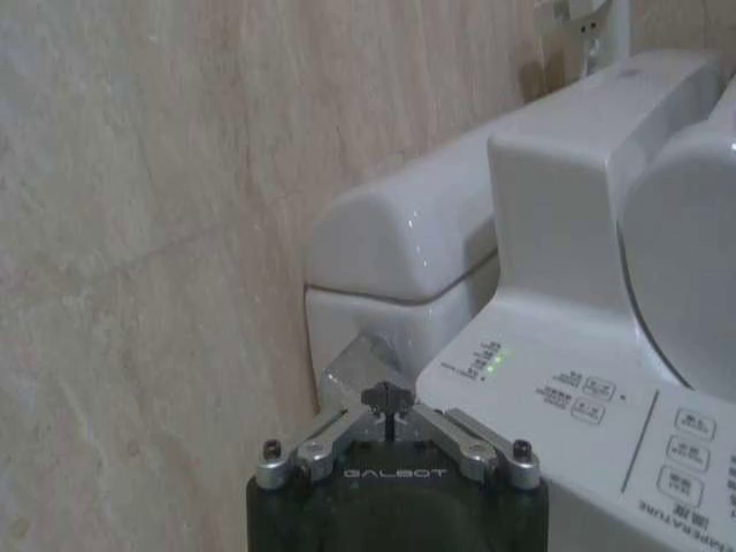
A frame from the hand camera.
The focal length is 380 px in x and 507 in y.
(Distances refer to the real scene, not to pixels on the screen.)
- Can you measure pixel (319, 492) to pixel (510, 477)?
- Approx. 5.7 centimeters.
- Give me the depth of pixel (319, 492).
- Approx. 10.8 centimeters.
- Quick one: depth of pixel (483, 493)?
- Approx. 10.7 centimeters.
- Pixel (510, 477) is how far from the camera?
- Approx. 11.2 centimeters.
